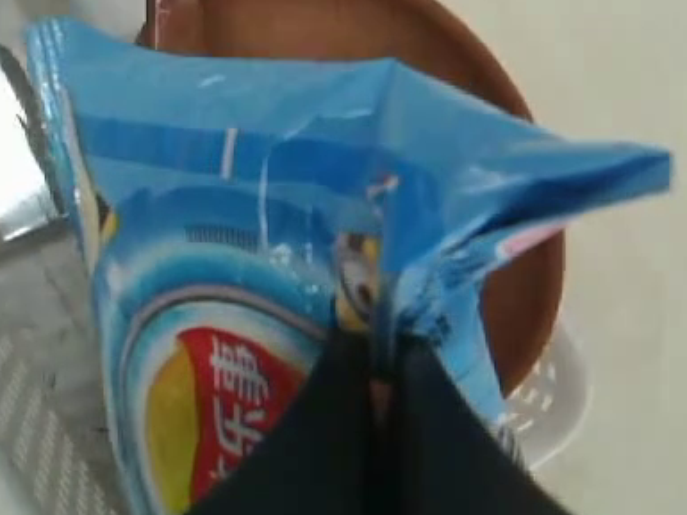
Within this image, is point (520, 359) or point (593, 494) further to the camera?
point (593, 494)

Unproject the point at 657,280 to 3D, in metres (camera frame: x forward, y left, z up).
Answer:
(0.376, -0.133, -0.010)

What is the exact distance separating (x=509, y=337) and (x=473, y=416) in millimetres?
150

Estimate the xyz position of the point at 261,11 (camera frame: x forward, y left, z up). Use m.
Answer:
(0.241, 0.023, 0.069)

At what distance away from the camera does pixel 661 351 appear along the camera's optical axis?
1.242 feet

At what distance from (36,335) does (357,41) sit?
0.478 feet

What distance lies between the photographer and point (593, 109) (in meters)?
0.360

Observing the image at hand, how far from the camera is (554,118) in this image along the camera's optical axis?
0.354 m

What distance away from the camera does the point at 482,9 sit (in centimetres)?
34.1

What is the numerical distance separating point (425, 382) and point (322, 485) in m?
0.025

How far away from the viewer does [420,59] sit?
24.4 cm

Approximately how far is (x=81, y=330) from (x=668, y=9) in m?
0.270

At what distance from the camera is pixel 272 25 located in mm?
243

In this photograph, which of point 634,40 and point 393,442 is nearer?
point 393,442

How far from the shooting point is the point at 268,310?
137mm

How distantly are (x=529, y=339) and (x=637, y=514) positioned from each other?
7.12 inches

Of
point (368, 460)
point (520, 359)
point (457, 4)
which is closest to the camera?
point (368, 460)

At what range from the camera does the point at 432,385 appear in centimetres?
10.1

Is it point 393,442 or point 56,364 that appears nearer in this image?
point 393,442

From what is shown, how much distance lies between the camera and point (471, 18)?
340mm

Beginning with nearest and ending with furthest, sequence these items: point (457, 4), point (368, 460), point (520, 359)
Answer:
point (368, 460) < point (520, 359) < point (457, 4)

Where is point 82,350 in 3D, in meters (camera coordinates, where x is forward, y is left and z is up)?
(0.301, 0.087, -0.031)

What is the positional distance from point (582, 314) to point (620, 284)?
0.85 inches
